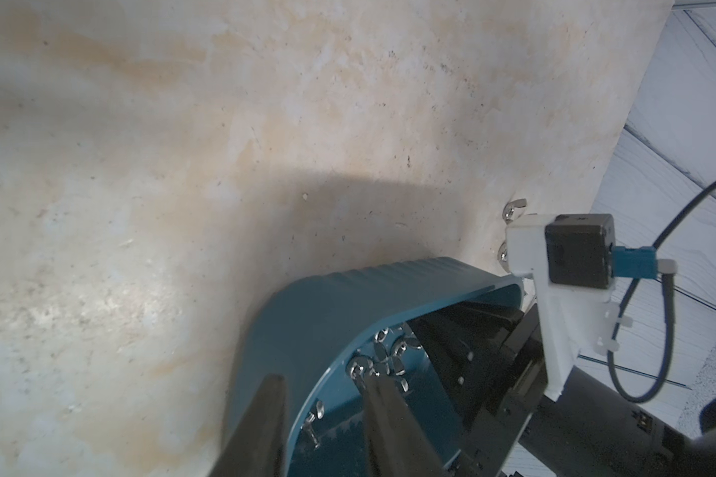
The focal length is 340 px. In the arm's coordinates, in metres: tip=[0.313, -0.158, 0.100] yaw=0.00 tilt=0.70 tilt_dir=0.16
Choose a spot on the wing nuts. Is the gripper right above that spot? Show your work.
Wing nuts: pixel (361, 364)
Where the gripper would land: (196, 252)
Offset right in the image ≈ 0.109 m
Offset up in the image ≈ -0.131 m
Image right, in the arm's axes = (cos(yaw), sin(yaw)) = (cos(0.00), sin(0.00)) = (1.000, 0.000)
Image up, in the arm's axes = (-sin(yaw), cos(yaw)) = (0.000, 1.000)
Move = offset right * image right + offset up * image up = 0.109 * (1.000, 0.000) + (-0.131) * (0.000, 1.000) = (0.109, -0.131) m
Goal = tip + move = (0.313, -0.158) + (0.109, -0.131) = (0.422, -0.289) m
Length of the move = sqrt(0.109^2 + (-0.131)^2) = 0.170 m
Lined up (within 0.02 m)? 0.170 >= 0.02, so no
